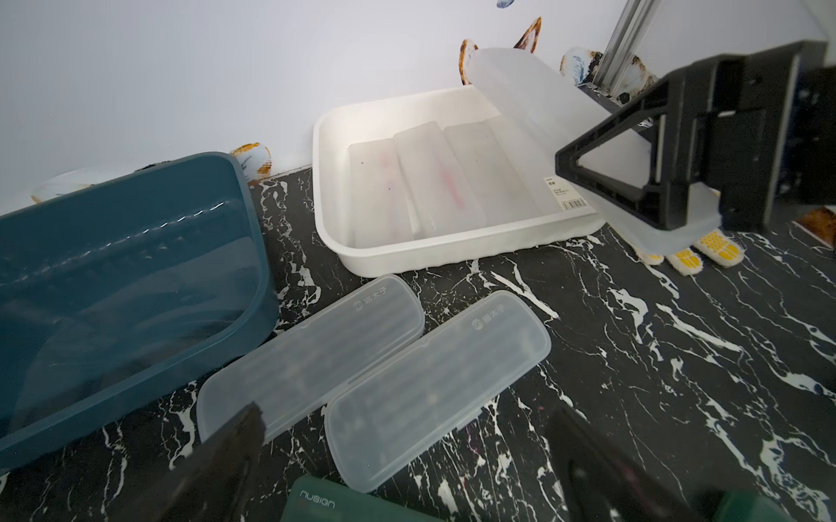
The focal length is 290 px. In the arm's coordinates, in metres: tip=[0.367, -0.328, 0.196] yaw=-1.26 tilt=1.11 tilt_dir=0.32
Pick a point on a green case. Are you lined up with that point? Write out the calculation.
Green case: pixel (323, 501)
Spot straight below the gripper: (411, 460)
Offset right in the image ≈ -0.063 m
Offset up in the image ≈ -0.025 m
Image right, in the arm's axes = (cos(yaw), sin(yaw)) = (cos(-1.26), sin(-1.26)) = (0.306, -0.952)
Image up, in the arm's axes = (-sin(yaw), cos(yaw)) = (0.952, 0.306)
Move = offset right × image right + offset up × image up = -0.063 × (0.306, -0.952) + (-0.025) × (0.952, 0.306) = (-0.043, 0.052) m
New position = tip + move = (0.367, -0.328) + (-0.043, 0.052) = (0.324, -0.276) m
Length of the move = √((-0.043)² + 0.052²) = 0.067 m
Lined up (within 0.02 m)? 0.067 ≥ 0.02, so no
